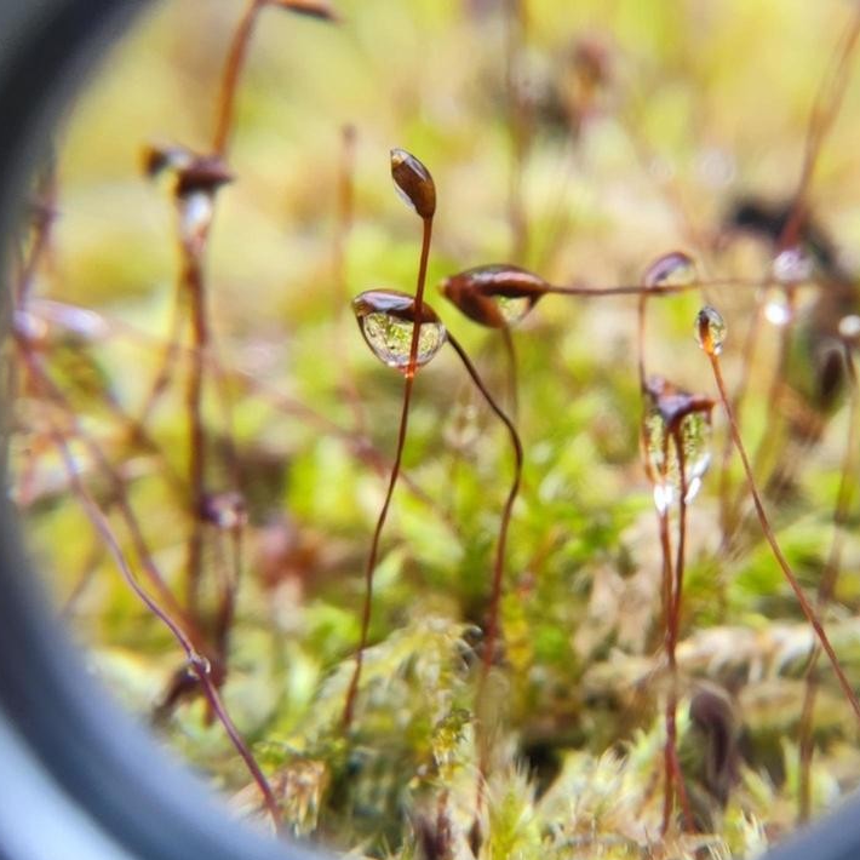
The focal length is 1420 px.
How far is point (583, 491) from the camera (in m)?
0.04
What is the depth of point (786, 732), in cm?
4.0
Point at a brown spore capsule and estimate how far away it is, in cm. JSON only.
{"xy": [494, 293], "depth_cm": 3.3}
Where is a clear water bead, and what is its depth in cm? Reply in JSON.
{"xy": [671, 434], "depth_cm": 3.3}
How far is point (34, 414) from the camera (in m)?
0.04
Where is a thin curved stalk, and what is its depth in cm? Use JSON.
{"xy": [395, 475], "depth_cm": 3.4}
